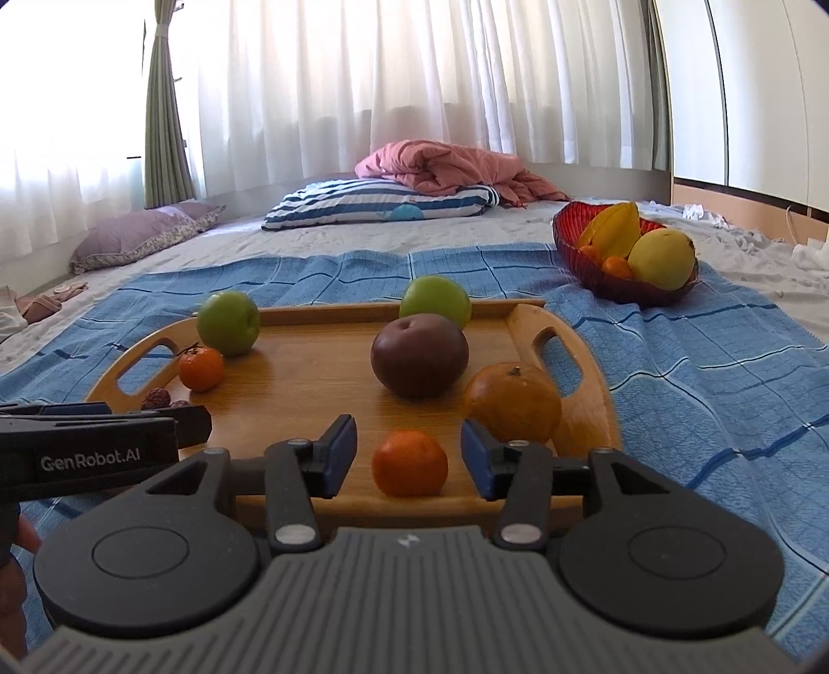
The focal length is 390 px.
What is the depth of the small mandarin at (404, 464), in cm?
18.2
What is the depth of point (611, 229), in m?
0.440
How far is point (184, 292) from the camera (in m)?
0.512
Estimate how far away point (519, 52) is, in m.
1.276
